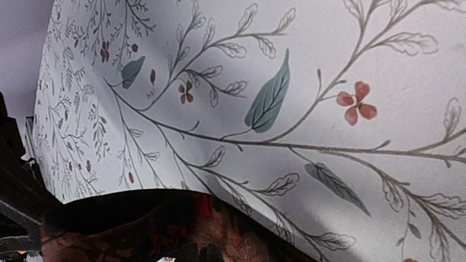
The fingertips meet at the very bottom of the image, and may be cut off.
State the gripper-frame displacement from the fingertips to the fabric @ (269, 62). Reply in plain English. Along the gripper's own axes, the fabric @ (269, 62) is offset from the fingertips by 28 mm to the right, 54 mm up and 48 mm forward.
